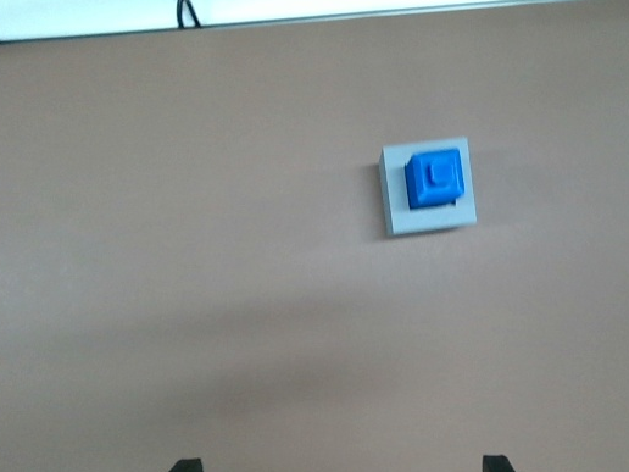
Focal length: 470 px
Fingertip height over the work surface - 16.6in
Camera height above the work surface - 22.6in
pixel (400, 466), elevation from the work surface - 0.0in
